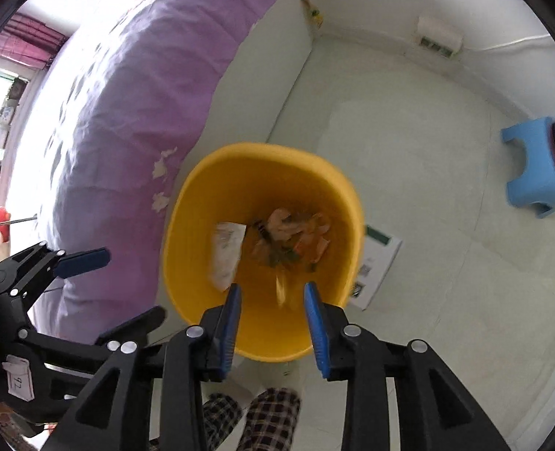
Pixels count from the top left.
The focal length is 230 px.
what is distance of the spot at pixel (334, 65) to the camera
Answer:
The spot at pixel (334, 65) is at a depth of 596 mm.
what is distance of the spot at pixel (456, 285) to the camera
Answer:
The spot at pixel (456, 285) is at a depth of 457 mm.
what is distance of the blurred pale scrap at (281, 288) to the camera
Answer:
The blurred pale scrap at (281, 288) is at a depth of 412 mm.
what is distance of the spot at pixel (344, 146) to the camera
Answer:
The spot at pixel (344, 146) is at a depth of 573 mm.
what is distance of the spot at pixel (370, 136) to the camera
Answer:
The spot at pixel (370, 136) is at a depth of 558 mm.
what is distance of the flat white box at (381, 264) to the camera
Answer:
The flat white box at (381, 264) is at a depth of 403 mm.
